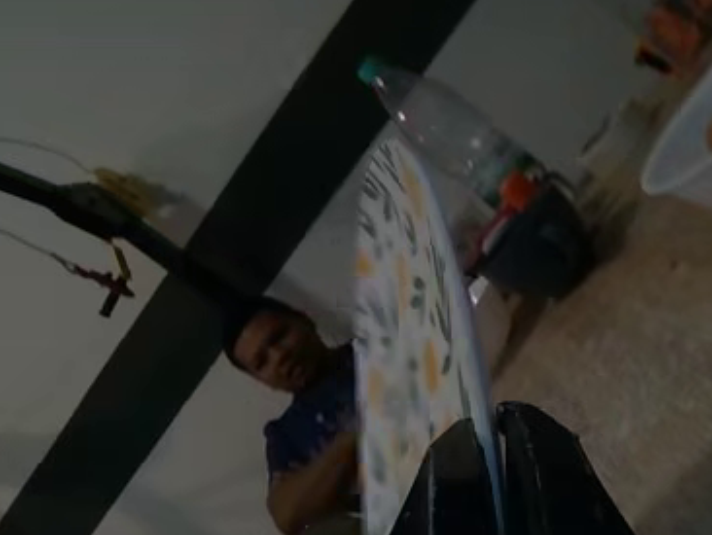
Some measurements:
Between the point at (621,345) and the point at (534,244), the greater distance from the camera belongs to the point at (534,244).
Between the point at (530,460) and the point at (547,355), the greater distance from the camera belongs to the point at (547,355).
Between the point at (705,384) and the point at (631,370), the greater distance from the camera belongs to the point at (631,370).
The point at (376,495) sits 23.2 cm from the camera.
